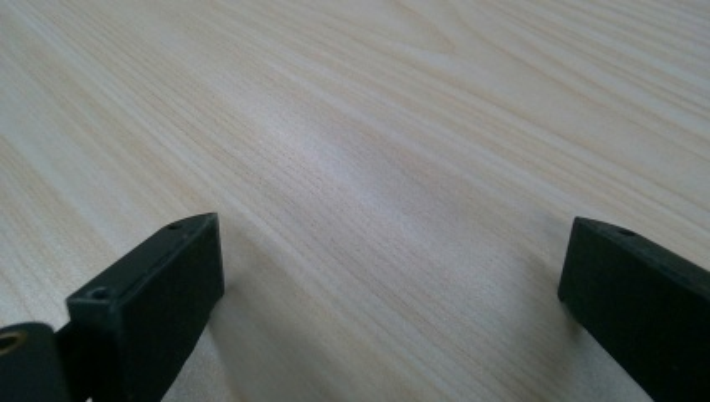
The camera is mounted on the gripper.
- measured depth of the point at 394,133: 123 millimeters
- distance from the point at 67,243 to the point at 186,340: 65 millimeters
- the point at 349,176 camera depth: 115 millimeters
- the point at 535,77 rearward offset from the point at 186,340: 69 millimeters
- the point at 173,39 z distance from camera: 145 millimeters
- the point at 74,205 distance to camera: 110 millimeters
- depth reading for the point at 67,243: 104 millimeters
